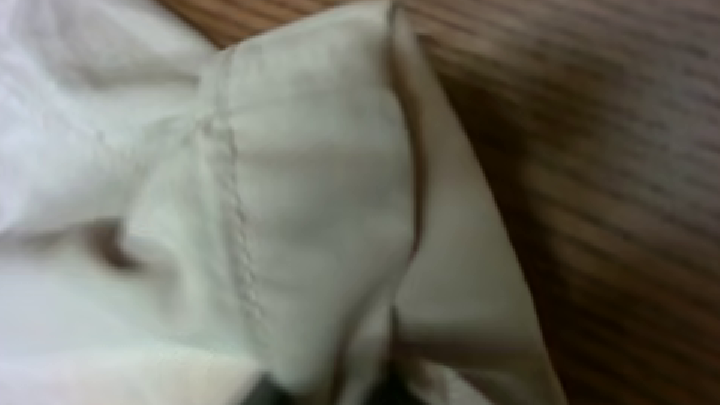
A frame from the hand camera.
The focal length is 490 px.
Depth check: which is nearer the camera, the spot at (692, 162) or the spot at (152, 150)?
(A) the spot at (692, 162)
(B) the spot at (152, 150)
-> A
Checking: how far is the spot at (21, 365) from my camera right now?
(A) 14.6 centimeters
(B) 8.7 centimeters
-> A
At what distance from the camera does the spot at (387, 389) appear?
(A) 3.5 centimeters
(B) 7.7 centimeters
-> B
